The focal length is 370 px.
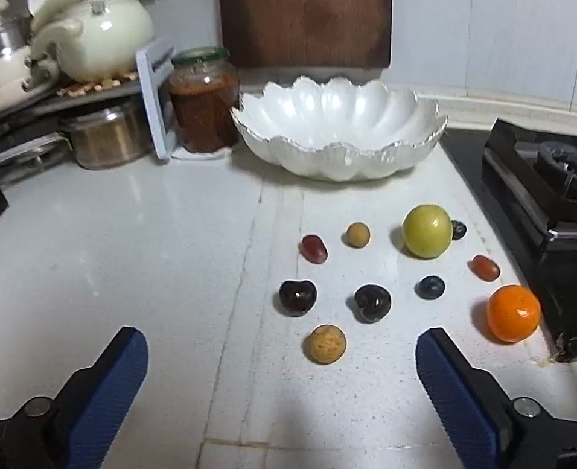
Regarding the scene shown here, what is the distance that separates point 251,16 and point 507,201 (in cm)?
45.2

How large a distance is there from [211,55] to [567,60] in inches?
25.52

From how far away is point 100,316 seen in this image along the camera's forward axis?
288mm

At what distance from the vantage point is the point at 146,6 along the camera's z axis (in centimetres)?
51.6

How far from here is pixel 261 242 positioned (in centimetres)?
35.9

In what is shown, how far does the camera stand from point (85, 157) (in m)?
0.504

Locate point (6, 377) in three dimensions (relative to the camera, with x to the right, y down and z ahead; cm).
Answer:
(-23.7, 12.3, 23.0)

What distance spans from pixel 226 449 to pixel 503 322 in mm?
210

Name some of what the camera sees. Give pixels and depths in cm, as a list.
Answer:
- orange mandarin [513,313]: 23.1 cm
- red-filled jar [204,107]: 47.2 cm
- cream kettle [105,34]: 41.3 cm
- white scalloped bowl [407,158]: 39.1 cm
- white counter [75,255]: 35.7 cm
- green round fruit [428,230]: 30.8 cm

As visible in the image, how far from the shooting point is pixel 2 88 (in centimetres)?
40.4

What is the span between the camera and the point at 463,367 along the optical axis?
83 millimetres

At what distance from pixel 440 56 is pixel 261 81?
0.314 metres

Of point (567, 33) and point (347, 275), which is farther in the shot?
point (567, 33)

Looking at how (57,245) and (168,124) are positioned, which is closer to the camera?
(57,245)

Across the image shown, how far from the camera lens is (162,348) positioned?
0.263 metres

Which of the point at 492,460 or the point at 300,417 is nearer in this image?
the point at 492,460

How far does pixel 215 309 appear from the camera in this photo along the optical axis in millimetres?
293

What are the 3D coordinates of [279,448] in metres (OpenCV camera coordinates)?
(-0.005, 0.131, 0.200)
